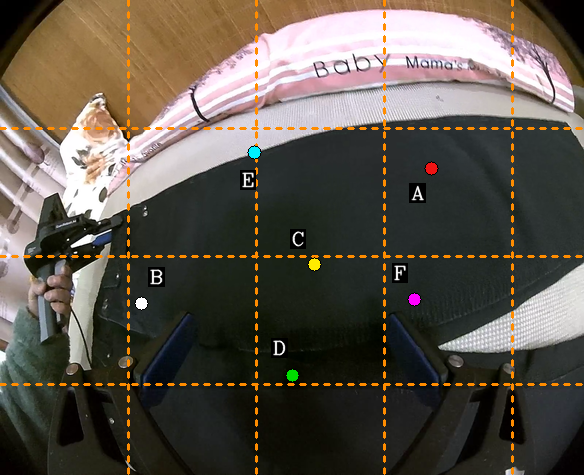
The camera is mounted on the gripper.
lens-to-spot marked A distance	150 mm.
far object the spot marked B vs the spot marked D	The spot marked B.
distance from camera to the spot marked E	244 mm.
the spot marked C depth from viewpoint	154 mm.
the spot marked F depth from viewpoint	121 mm.
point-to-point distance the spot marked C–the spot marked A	125 mm.
